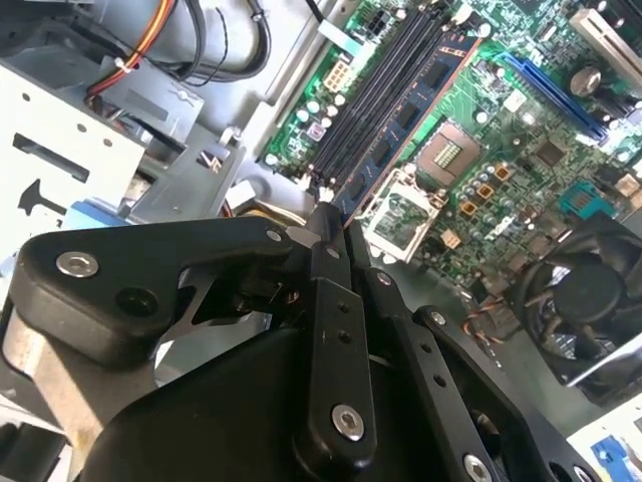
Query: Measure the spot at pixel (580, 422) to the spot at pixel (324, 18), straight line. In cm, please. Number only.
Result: 29.6
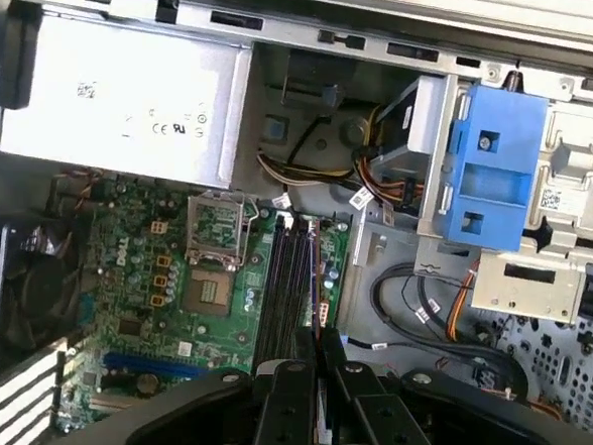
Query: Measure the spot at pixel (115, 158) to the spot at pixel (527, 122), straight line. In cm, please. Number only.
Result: 22.1
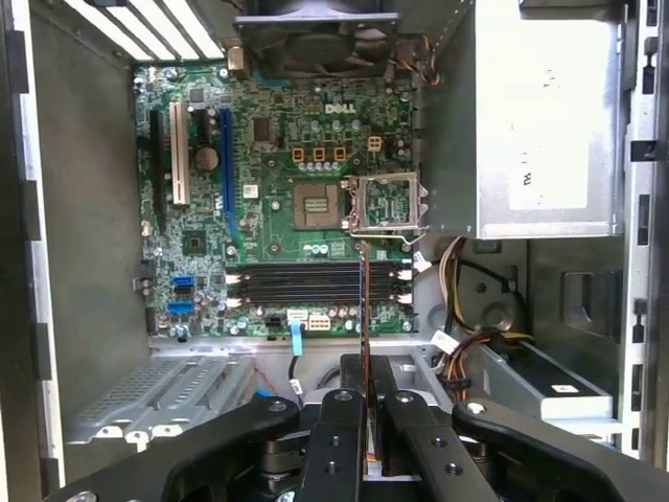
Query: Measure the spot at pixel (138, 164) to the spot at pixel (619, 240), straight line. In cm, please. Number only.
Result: 37.0
